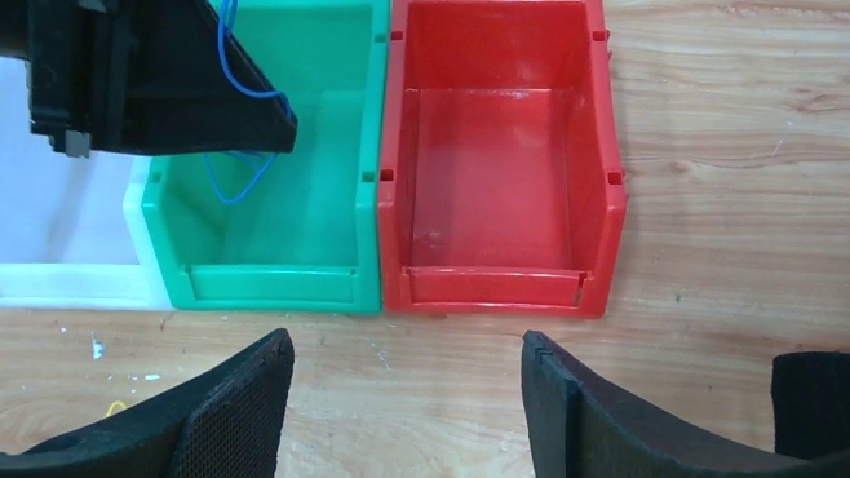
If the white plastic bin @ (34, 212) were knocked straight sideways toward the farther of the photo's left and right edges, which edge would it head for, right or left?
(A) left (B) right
B

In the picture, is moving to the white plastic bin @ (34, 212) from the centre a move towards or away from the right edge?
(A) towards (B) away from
B

